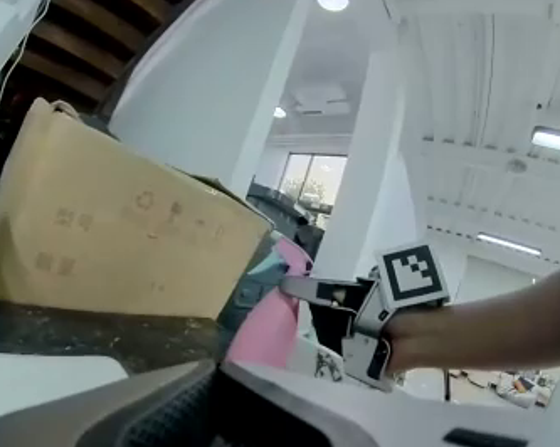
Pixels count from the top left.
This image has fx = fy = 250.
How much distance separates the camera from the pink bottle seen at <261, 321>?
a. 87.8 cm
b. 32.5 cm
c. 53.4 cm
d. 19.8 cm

b

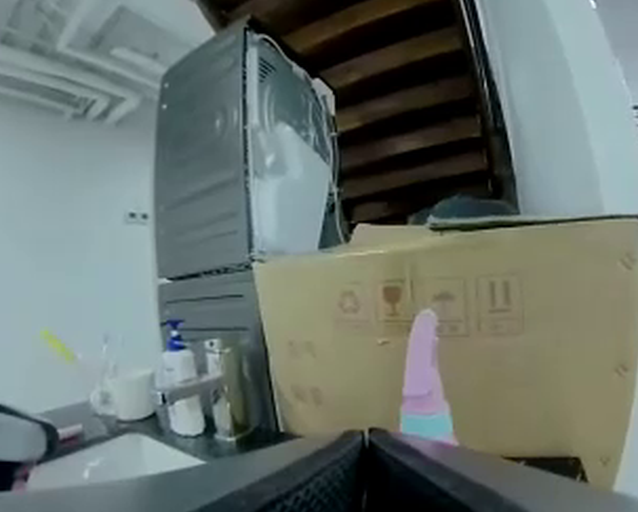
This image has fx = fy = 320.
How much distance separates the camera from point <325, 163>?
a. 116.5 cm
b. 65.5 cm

a

